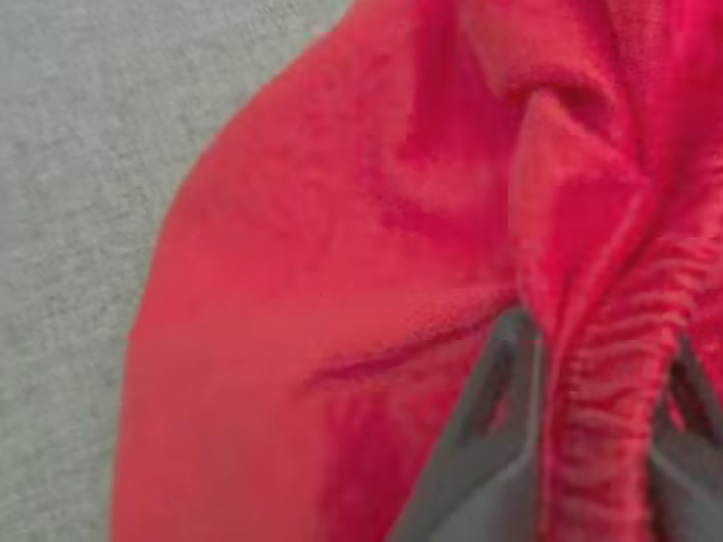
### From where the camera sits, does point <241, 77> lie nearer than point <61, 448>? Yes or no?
no

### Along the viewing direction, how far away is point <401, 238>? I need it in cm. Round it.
12 centimeters

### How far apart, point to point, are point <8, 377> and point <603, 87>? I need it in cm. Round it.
12 centimeters

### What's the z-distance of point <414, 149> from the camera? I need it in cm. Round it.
12 centimeters

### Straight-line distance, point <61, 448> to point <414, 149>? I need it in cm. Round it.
8 centimeters

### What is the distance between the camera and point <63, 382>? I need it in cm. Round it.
16 centimeters

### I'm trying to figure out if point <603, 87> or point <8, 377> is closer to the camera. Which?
point <603, 87>

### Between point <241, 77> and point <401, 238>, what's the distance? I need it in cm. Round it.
9 centimeters

